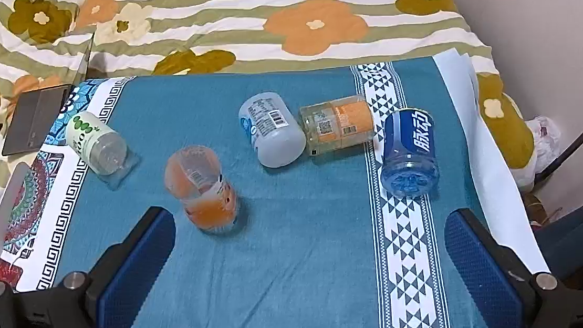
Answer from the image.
Is it false that the orange cup at [201, 187] sits right of the photo's centre?
Yes.
A hand sweeping in sideways from the right side of the frame would come level with which one first, the green-and-white cup at [96, 143] or the blue cup at [409, 151]?
The blue cup.
Nudging the orange cup at [201, 187] so it sits nearer the image's vertical centre line means moving it which way, right or left?
Right.
Hooking the green-and-white cup at [96, 143] and towing it leftward across the picture would take it which way, toward the centre or away from the centre?
Away from the centre.
